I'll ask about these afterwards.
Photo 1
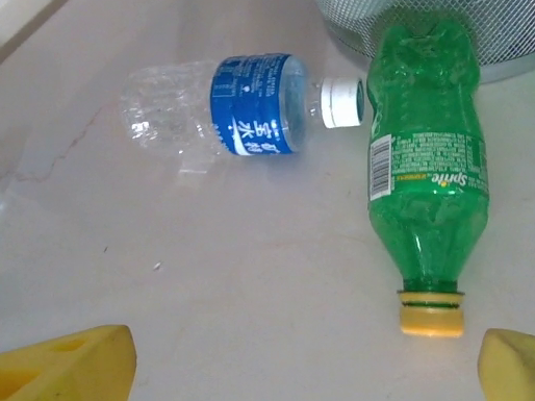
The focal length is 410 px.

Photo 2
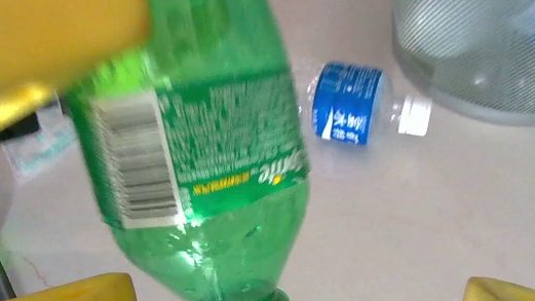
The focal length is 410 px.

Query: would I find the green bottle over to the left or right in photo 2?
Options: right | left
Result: left
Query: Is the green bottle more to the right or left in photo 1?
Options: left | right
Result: right
